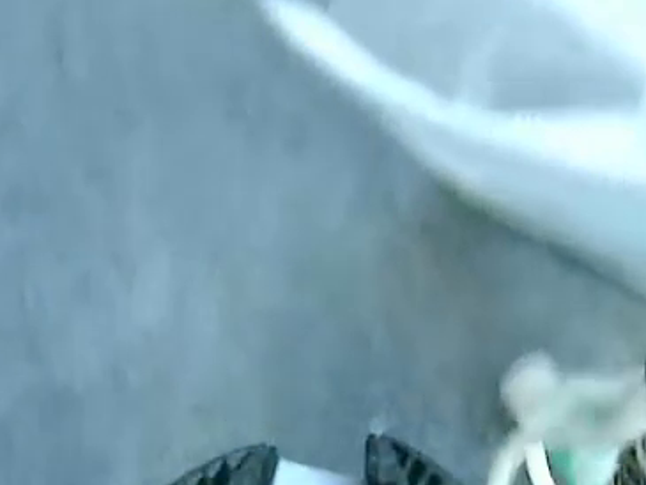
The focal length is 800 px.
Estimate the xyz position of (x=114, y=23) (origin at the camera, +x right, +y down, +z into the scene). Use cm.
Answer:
(-11.0, -11.5, 44.0)

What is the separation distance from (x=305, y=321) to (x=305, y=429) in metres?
0.047

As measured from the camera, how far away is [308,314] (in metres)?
0.309

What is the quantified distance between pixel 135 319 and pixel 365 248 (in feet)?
0.316

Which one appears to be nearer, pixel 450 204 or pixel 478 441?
pixel 478 441

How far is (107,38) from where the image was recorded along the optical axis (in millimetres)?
432

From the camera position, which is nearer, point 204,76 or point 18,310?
point 18,310

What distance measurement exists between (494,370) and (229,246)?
12.0 centimetres

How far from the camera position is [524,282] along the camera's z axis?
31.7 cm

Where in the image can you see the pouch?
(551, 80)

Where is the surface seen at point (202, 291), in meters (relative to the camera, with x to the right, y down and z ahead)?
(-0.048, 0.019, 0.319)

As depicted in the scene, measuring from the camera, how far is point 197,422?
0.278m

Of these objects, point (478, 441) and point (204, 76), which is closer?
point (478, 441)

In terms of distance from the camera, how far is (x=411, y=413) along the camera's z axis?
0.278 meters

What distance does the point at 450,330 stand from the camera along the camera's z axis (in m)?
0.302

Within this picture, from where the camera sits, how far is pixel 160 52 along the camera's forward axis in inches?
16.67

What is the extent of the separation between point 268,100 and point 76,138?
9.1 cm

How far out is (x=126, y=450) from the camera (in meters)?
0.272
